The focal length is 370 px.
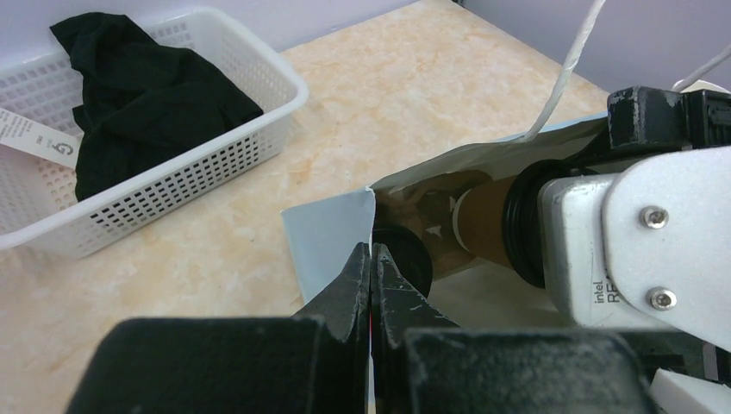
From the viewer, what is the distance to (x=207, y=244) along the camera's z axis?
431mm

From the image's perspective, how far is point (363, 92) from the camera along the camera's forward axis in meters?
0.611

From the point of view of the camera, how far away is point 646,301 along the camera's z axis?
0.090 m

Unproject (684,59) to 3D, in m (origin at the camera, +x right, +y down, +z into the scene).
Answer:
(0.524, -0.246, 0.616)

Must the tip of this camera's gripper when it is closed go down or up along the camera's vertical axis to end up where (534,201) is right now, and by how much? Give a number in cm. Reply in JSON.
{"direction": "up", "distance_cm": 2.3}

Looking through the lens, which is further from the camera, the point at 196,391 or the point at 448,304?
the point at 448,304

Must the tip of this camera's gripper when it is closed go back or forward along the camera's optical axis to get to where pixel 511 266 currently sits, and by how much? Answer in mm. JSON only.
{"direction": "forward", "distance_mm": 106}

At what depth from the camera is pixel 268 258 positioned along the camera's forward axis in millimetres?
427

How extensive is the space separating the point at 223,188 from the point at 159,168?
0.122m

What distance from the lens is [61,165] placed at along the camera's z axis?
467 millimetres

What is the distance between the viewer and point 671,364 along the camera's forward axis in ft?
0.297

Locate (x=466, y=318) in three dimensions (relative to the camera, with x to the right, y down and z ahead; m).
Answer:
(0.097, 0.113, 0.378)

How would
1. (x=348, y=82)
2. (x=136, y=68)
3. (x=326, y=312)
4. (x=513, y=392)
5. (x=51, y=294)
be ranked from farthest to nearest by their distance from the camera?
(x=348, y=82) > (x=136, y=68) > (x=51, y=294) > (x=326, y=312) > (x=513, y=392)

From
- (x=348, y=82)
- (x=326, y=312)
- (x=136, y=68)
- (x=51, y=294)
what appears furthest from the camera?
(x=348, y=82)

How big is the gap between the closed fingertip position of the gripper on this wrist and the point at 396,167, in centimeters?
38.2

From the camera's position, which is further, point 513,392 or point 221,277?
point 221,277

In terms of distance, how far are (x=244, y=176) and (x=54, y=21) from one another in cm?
27.9

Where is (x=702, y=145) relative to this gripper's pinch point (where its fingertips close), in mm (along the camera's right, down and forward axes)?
(138, -45, 5)

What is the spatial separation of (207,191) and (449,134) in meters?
0.355

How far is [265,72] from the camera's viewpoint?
488 millimetres

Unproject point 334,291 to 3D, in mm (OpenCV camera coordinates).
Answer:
(-10, 22, 96)

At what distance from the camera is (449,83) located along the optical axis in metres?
0.644

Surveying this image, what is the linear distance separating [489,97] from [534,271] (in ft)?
1.518

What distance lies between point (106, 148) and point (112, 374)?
0.444 metres

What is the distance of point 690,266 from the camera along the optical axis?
8.6 centimetres

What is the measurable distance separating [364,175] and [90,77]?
0.340m
